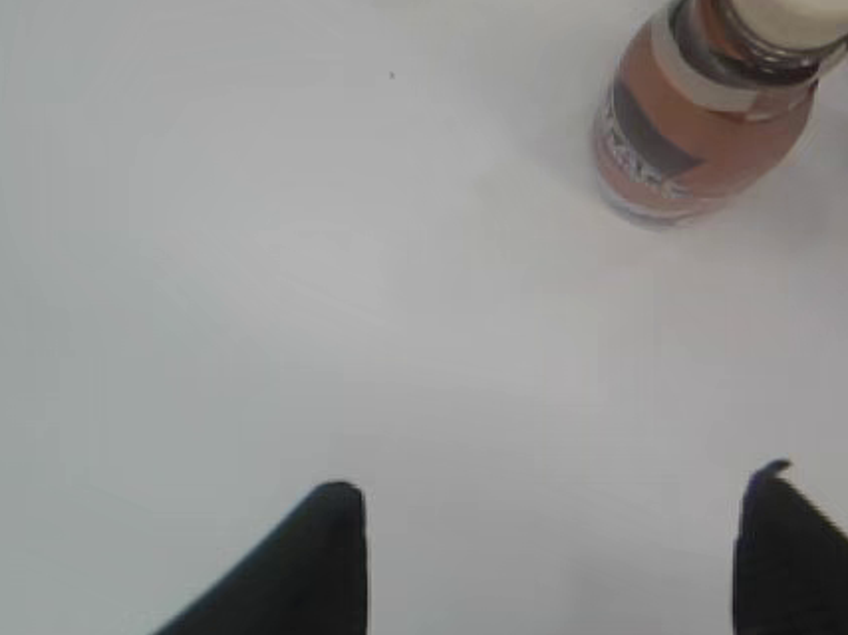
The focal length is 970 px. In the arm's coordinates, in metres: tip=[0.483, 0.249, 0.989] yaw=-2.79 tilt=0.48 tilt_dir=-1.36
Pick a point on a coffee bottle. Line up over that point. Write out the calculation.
Coffee bottle: at (723, 88)
Where the gripper would land: (497, 451)
Error right in the picture ~ 0.051 m
Error up in the picture ~ 0.095 m
Picture right, in the arm's axes = (cos(yaw), sin(yaw)) = (cos(-2.79), sin(-2.79)) = (-0.939, -0.344)
Picture up, in the arm's axes = (-sin(yaw), cos(yaw)) = (0.344, -0.939)
Move = error right * picture right + error up * picture up = 0.051 * (-0.939, -0.344) + 0.095 * (0.344, -0.939) = (-0.015, -0.107) m
Target = tip + move = (0.483, 0.249) + (-0.015, -0.107) = (0.468, 0.142) m
Distance to move = sqrt((-0.015)**2 + (-0.107)**2) = 0.108 m
Lined up before moving (within 0.02 m)? 0.108 >= 0.02, so no
